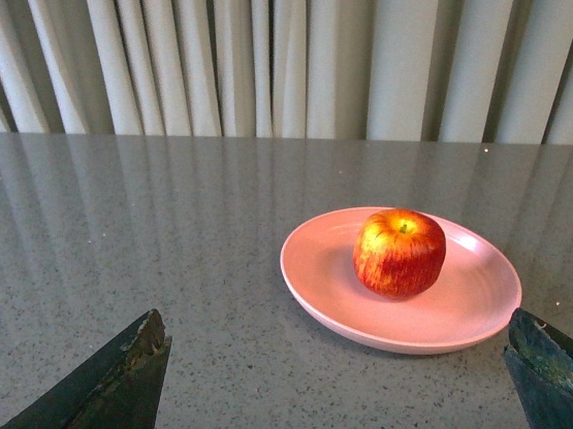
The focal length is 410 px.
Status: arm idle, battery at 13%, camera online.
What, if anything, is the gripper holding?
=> The gripper isn't holding anything.
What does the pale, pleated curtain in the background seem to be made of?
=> Fabric
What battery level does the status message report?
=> The status message reports a battery level of 13%.
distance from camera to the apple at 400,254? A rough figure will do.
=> approximately 301 millimeters
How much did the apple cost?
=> The photo can't show what the apple cost, so I can't tell.
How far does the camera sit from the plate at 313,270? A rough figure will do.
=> approximately 368 millimeters
